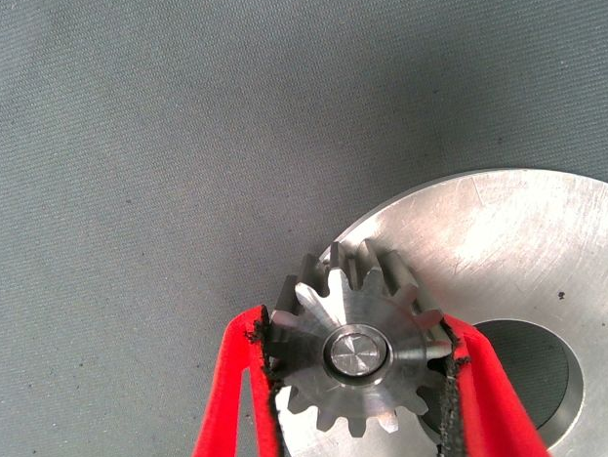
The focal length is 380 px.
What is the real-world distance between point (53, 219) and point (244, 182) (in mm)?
61

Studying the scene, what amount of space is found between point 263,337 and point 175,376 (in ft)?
0.198

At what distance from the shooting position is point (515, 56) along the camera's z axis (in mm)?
99

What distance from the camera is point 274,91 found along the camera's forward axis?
10.5cm

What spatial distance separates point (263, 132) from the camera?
10.8 centimetres

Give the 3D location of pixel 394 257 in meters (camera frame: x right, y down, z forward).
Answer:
(0.024, 0.008, 0.101)

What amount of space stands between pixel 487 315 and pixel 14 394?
16.1 cm

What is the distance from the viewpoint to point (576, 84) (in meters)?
0.100

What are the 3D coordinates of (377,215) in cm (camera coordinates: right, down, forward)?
(2.0, -0.4, 10.4)

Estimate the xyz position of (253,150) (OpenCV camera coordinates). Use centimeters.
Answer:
(-1.5, -2.2, 11.0)

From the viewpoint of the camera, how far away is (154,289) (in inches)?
4.79

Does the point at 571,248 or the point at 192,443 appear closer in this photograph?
the point at 571,248

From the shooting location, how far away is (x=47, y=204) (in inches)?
4.61

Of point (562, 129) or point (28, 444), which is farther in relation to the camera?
point (28, 444)

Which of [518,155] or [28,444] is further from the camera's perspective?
[28,444]

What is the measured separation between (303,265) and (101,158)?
0.223ft

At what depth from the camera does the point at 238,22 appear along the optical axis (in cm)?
10.2

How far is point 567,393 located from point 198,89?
0.148m

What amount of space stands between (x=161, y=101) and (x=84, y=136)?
1.01 inches

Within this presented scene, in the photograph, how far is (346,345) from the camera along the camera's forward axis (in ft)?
0.278

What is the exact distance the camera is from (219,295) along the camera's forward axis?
121 millimetres
